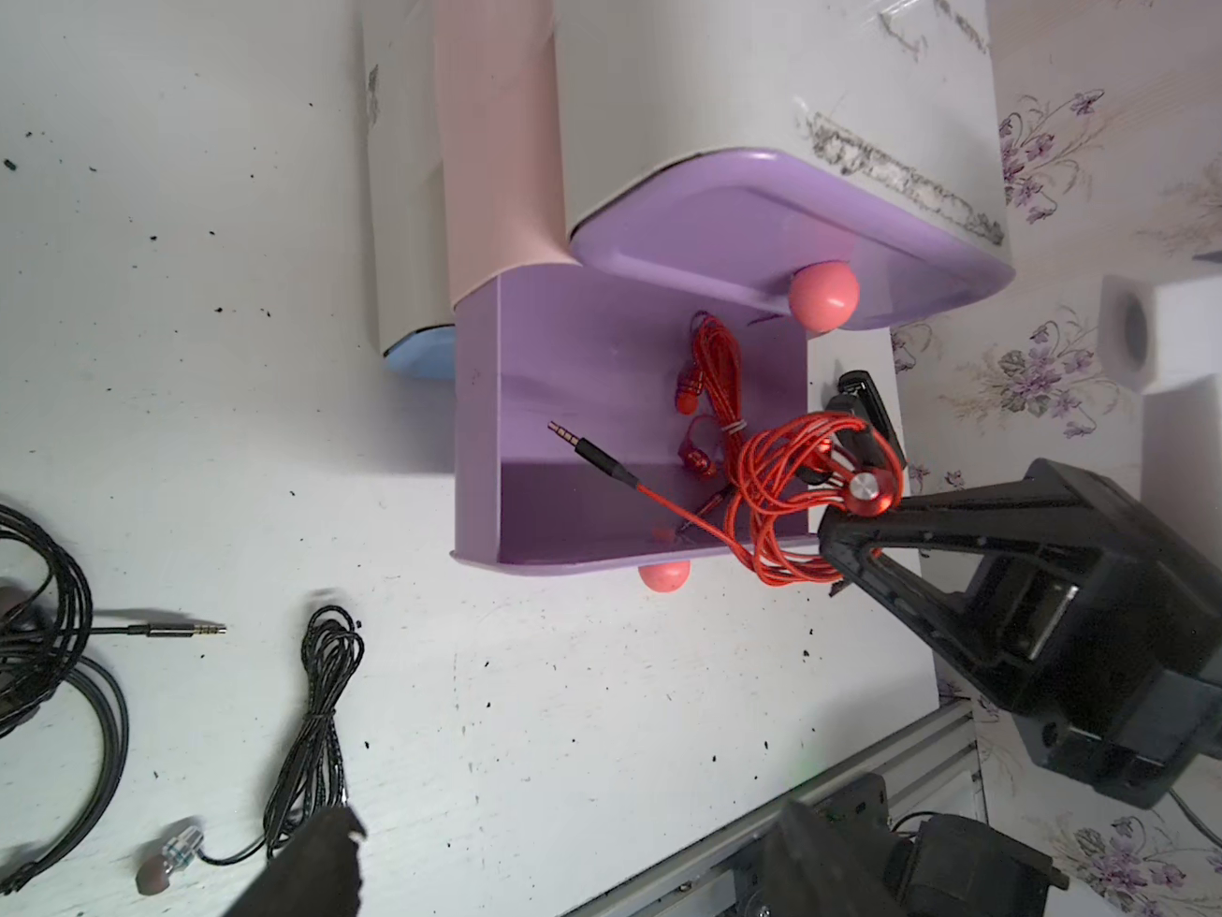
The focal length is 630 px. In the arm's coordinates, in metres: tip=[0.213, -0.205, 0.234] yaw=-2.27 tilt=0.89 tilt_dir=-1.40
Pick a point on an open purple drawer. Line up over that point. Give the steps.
Open purple drawer: at (553, 351)
Going straight down, the gripper lands at: (241, 675)
Offset right in the picture ≈ 0.098 m
Offset up in the picture ≈ 0.132 m
Picture right, in the arm's axes = (cos(yaw), sin(yaw)) = (cos(-2.27), sin(-2.27)) = (-0.644, -0.765)
Picture up, in the arm's axes = (-sin(yaw), cos(yaw)) = (0.765, -0.644)
Move = offset right × picture right + offset up × picture up = 0.098 × (-0.644, -0.765) + 0.132 × (0.765, -0.644) = (0.038, -0.160) m
New position = tip + move = (0.213, -0.205) + (0.038, -0.160) = (0.251, -0.365) m
Distance to move = √(0.038² + (-0.160)²) = 0.164 m
Lined up already (within 0.02 m)? 0.164 ≥ 0.02, so no
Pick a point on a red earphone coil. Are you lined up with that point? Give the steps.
Red earphone coil: at (797, 488)
Going straight down, the gripper lands at: (241, 675)
Offset right in the picture ≈ 0.154 m
Offset up in the picture ≈ 0.070 m
Picture right, in the arm's axes = (cos(yaw), sin(yaw)) = (cos(-2.27), sin(-2.27)) = (-0.644, -0.765)
Picture up, in the arm's axes = (-sin(yaw), cos(yaw)) = (0.765, -0.644)
Move = offset right × picture right + offset up × picture up = 0.154 × (-0.644, -0.765) + 0.070 × (0.765, -0.644) = (-0.046, -0.163) m
New position = tip + move = (0.213, -0.205) + (-0.046, -0.163) = (0.167, -0.368) m
Distance to move = √((-0.046)² + (-0.163)²) = 0.169 m
Lined up (within 0.02 m)? 0.169 ≥ 0.02, so no
